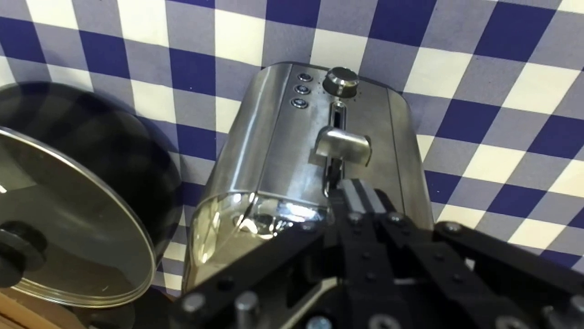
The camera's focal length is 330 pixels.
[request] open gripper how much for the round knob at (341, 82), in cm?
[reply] Looks like 2.5cm.
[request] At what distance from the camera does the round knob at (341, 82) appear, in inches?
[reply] I'd say 9.6in.
